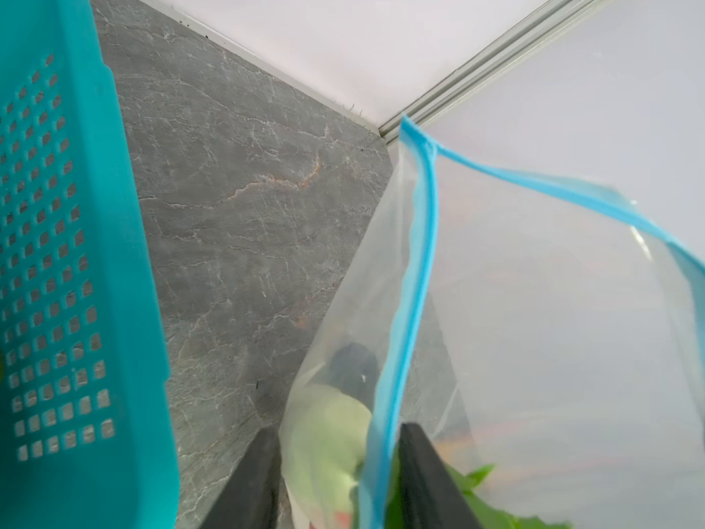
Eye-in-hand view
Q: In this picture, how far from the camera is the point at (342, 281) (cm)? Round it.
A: 41
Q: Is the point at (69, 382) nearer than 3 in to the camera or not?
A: No
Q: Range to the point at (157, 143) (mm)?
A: 277
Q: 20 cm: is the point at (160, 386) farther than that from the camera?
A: No
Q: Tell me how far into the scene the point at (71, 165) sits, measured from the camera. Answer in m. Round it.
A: 0.14
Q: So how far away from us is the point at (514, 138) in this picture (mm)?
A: 572
